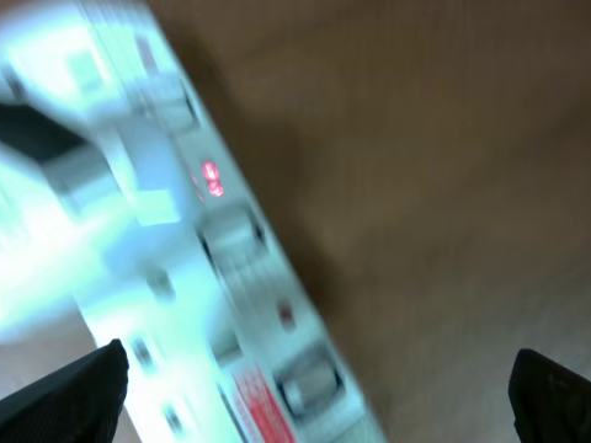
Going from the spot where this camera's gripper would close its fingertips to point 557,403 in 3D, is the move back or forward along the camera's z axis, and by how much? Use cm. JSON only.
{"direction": "back", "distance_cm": 2.0}

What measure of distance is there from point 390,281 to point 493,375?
0.173 feet

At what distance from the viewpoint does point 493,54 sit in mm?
175

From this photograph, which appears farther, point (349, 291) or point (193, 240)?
point (349, 291)

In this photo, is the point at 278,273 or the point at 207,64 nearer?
the point at 278,273

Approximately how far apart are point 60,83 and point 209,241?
7.9 centimetres

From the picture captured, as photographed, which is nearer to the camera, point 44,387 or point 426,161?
point 44,387

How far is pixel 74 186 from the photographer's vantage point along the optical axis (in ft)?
0.344

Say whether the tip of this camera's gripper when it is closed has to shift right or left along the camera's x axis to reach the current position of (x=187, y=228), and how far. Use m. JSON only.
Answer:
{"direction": "left", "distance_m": 0.038}

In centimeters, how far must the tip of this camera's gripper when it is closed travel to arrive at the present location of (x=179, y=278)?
5.9

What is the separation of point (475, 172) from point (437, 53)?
0.058 meters

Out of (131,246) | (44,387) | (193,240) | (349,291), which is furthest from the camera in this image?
(349,291)

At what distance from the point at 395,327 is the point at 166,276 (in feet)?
0.282

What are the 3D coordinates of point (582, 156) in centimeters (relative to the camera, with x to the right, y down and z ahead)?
(12.5, -2.8, 16.4)

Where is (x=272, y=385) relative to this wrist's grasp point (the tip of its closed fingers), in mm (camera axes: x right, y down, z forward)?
(-13, 17, 32)

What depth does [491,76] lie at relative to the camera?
0.173 metres

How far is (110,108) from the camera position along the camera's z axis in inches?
5.59

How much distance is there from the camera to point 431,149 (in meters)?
0.165

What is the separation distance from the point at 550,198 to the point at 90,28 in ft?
0.636

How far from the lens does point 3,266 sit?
10.6cm

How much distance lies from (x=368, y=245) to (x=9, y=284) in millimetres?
115

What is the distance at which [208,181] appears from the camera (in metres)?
0.141

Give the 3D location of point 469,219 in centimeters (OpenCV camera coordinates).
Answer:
(7.1, -0.1, 15.9)

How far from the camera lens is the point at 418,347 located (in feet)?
0.493

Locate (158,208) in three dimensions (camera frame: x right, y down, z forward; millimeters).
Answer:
(-37, -4, 111)

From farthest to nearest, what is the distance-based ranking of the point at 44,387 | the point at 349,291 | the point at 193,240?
the point at 349,291 → the point at 193,240 → the point at 44,387

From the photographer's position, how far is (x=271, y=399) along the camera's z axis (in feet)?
0.412
